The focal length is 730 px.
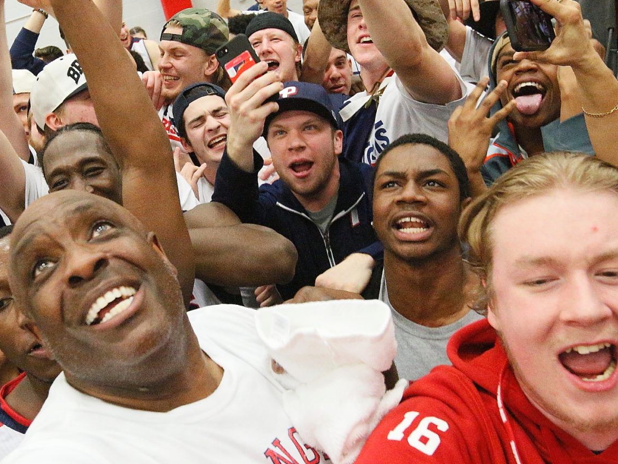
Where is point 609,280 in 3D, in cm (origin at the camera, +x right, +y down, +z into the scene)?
(51, 8, 136)

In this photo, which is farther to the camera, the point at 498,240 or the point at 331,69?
the point at 331,69

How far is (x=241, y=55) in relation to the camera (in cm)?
244

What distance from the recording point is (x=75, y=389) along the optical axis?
1440 mm

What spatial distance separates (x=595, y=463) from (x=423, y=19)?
2.47 m

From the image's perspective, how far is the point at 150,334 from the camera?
140cm

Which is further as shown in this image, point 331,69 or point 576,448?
point 331,69

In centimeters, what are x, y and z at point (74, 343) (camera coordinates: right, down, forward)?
(-46, 22, 140)

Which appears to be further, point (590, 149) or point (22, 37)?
point (22, 37)

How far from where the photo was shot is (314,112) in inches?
105

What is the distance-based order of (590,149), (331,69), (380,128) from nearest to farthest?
(590,149), (380,128), (331,69)

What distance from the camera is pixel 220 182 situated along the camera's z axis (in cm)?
245

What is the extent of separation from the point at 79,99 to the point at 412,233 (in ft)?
5.32

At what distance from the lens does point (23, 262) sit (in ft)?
4.81

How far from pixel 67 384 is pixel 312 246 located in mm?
1319

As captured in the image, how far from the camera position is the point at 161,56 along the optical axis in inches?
162

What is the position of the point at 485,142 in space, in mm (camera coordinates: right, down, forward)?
(573, -299, 2521)

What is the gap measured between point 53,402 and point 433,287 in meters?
1.11

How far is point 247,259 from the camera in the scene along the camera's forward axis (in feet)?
7.27

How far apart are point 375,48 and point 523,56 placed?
891mm

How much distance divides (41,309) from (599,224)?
106 cm

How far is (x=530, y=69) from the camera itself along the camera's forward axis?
9.13 feet

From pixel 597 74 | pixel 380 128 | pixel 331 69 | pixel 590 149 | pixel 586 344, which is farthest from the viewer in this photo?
pixel 331 69
